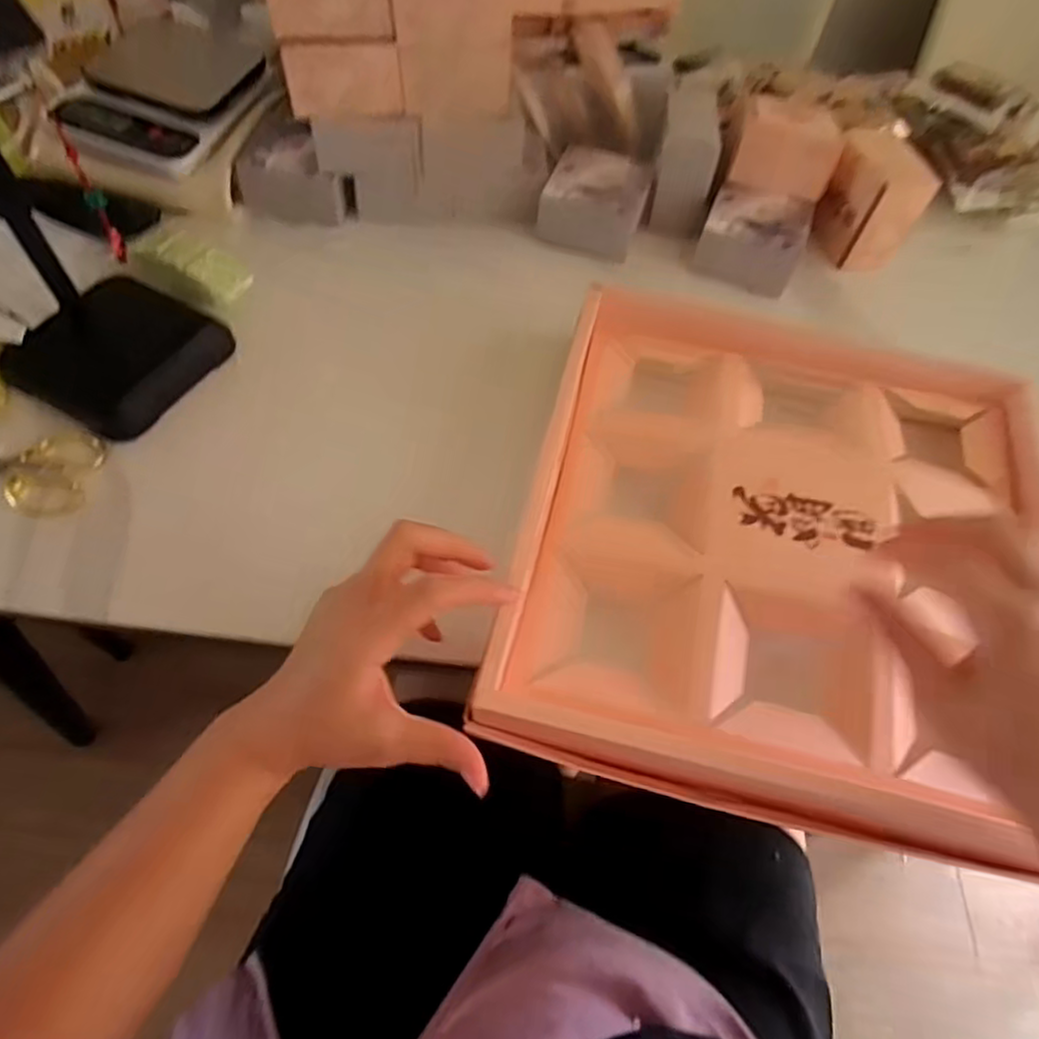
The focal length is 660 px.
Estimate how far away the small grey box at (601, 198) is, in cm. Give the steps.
Endpoints: (610, 151), (578, 252)
Physical span: about 9.7 cm
Span in the image = sqrt((610 - 578)^2 + (252 - 151)^2) = 106 px
Distance from the camera = focal length * physical span / span in the image = 660 * 9.7 / 106 = 60.4 cm
